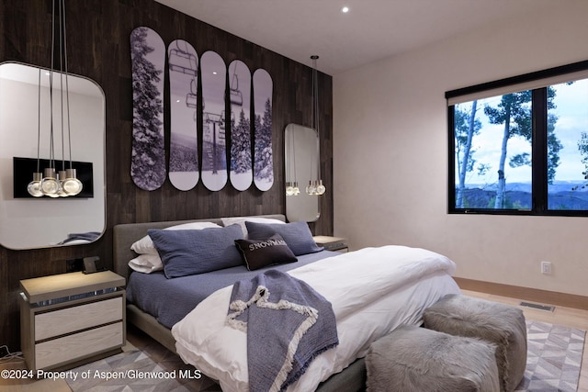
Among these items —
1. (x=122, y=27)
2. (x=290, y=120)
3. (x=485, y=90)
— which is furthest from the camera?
(x=290, y=120)

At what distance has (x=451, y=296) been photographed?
2410 millimetres

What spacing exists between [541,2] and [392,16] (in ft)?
4.59

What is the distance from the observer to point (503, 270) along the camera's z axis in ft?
12.0

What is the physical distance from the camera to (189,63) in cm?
339

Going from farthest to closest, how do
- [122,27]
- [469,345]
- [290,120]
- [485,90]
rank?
[290,120], [485,90], [122,27], [469,345]

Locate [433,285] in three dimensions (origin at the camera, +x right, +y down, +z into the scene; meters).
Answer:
(1.02, 0.66, 2.46)

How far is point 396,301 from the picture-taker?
2080 mm

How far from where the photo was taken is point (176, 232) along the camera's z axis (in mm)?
2762

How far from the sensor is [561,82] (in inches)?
129

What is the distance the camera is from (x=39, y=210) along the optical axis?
8.05 ft

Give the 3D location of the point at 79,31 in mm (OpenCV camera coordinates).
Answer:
(-1723, -1321, 2691)

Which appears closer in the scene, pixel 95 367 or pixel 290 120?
pixel 95 367

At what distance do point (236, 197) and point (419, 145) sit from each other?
239 cm

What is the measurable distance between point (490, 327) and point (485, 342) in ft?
0.61

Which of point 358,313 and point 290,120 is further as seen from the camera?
point 290,120

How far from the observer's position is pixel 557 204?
11.2 ft

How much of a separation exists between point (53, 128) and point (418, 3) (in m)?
3.41

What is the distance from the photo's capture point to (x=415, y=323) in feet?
7.11

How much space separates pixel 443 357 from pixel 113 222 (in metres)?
2.65

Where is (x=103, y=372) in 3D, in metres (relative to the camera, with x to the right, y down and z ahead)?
(-1.24, 1.14, 2.17)

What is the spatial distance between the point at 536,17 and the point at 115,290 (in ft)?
15.1

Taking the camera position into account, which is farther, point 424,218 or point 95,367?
point 424,218
